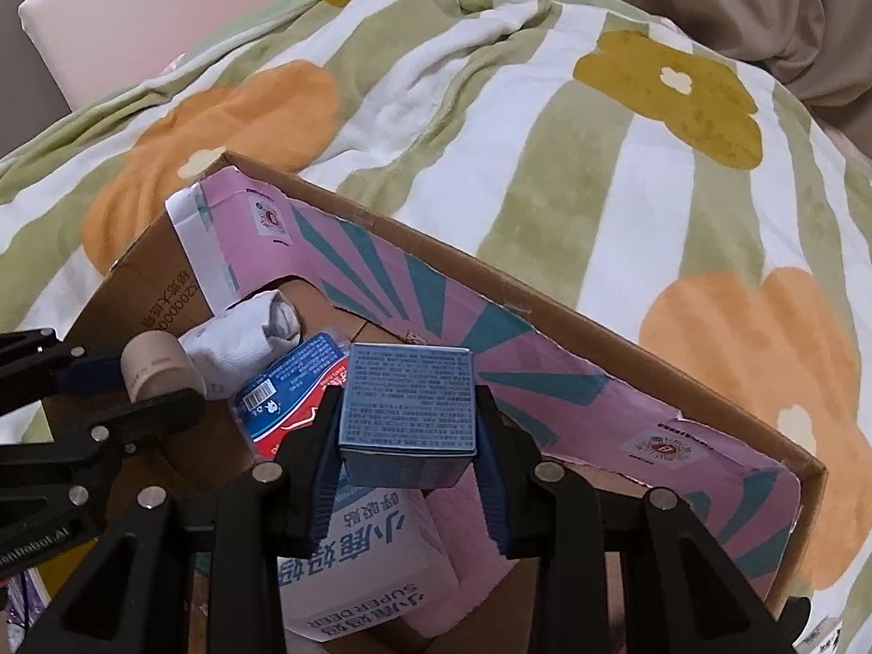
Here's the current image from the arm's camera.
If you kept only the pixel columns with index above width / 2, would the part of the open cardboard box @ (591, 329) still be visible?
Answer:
yes
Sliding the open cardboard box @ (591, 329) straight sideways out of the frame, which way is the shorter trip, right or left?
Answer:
right
